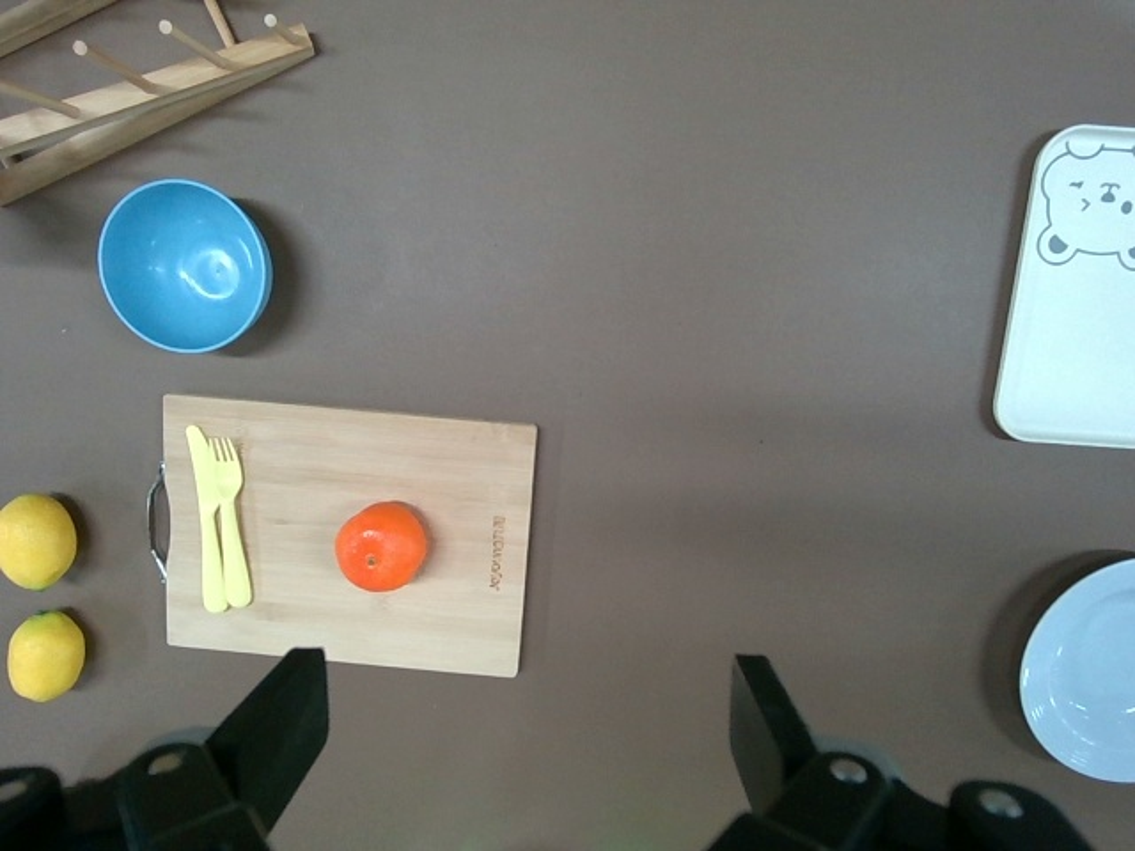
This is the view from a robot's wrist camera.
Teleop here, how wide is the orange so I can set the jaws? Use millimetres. 77 mm
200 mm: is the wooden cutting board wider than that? yes
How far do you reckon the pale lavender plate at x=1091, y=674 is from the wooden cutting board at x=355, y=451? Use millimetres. 713 mm
